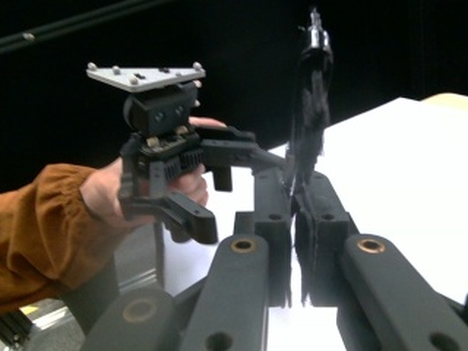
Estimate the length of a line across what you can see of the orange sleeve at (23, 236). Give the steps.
Real span: about 12.4 cm
Edge pixels: (8, 193), (45, 297)
Apparent span = sqrt((45 - 8)^2 + (297 - 193)^2) = 110 px
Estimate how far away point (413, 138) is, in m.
0.481
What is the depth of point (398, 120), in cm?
54.5
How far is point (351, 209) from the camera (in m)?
0.377
